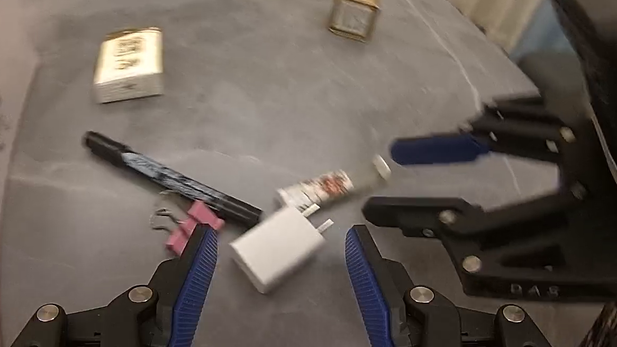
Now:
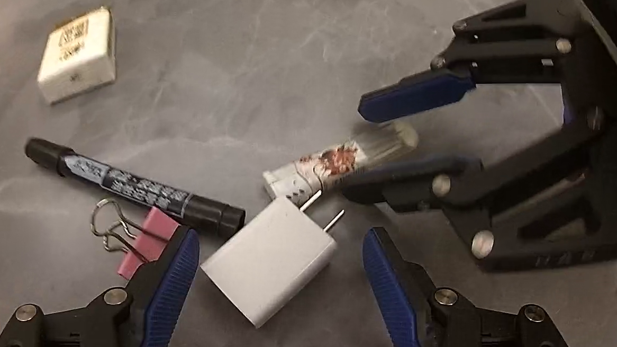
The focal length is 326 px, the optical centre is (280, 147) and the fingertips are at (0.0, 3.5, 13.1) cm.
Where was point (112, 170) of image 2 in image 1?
[165, 169]
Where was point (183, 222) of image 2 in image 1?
[218, 214]
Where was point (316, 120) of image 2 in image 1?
[319, 153]
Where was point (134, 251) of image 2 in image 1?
[183, 231]
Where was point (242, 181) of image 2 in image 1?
[262, 191]
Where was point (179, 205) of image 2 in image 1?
[216, 201]
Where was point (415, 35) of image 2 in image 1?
[406, 90]
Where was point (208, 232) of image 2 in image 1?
[235, 223]
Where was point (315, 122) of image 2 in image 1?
[319, 154]
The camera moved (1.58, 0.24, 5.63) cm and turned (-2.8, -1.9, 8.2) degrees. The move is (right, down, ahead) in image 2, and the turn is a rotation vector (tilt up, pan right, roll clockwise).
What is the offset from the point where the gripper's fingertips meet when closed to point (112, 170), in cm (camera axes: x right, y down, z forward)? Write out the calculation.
Match in image 1: (165, 169)
Lens distortion: too large to triangulate
Depth by eye: about 13.7 cm
Right of the camera: about -7.8 cm
Down from the camera: about 1.1 cm
Offset = (right, down, depth) - fingertips = (-7.8, 1.1, 13.7) - (0.0, 3.5, 13.1) = (-7.8, -2.4, 0.6) cm
Would closing now pinch that exact spot? no
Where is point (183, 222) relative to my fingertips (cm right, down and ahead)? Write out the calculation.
Match in image 1: (218, 214)
Lens distortion: small
With the camera's turn undone = (218, 214) rotated by (2.8, 1.9, -8.2) degrees = (239, 205)
Parallax in x = 239 - 183 = 56 px
Pixels from centre = 239 - 280 = -41 px
Depth = (focal length * move right - pixels from centre * move ahead) / parallax = (326 * 1.58 - (-41) * 5.63) / 56 = (515.08 - (-230.83)) / 56 = 745.91 / 56 = 13.3 cm
Right of the camera: about -4.1 cm
Down from the camera: about 3.2 cm
Offset = (right, down, depth) - fingertips = (-4.1, 3.2, 13.3) - (0.0, 3.5, 13.1) = (-4.1, -0.3, 0.2) cm
Would closing now pinch that exact spot? maybe
